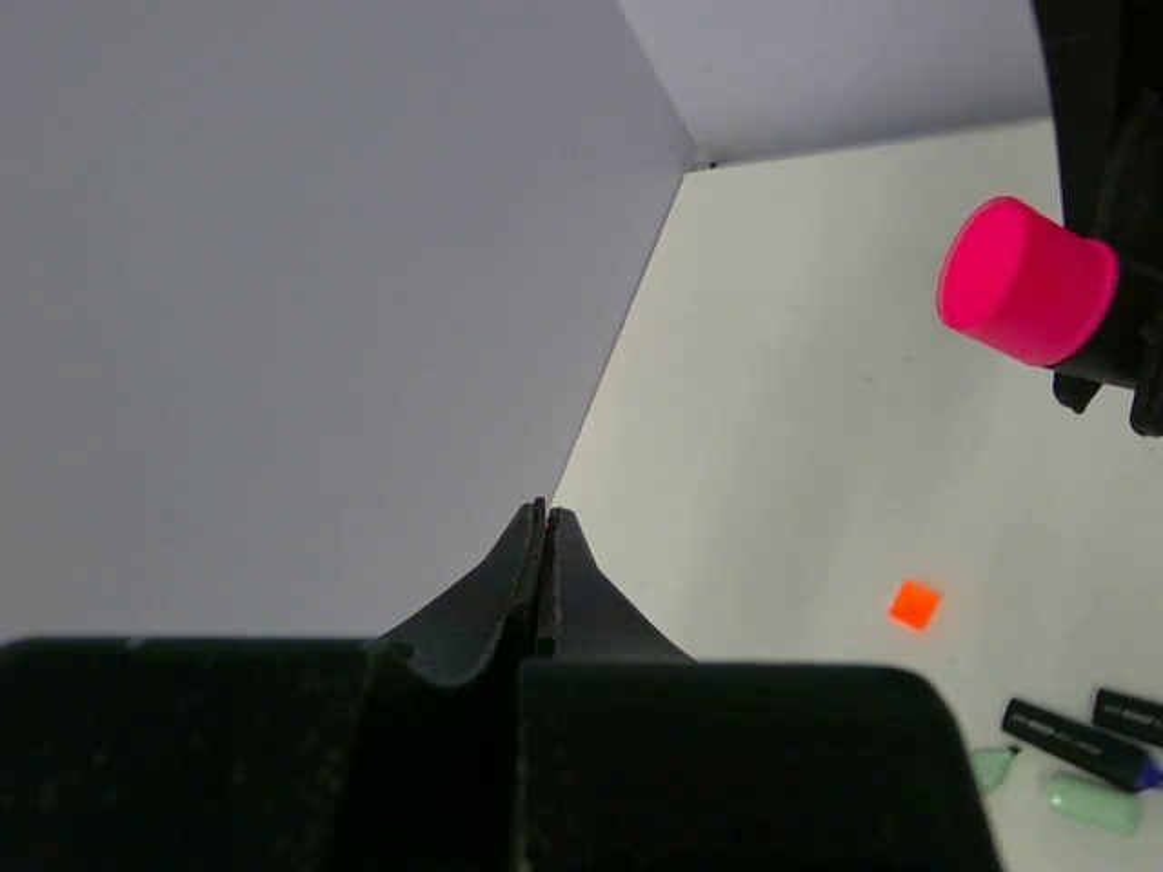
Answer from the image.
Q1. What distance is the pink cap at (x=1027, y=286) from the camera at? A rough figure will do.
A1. 13 centimetres.

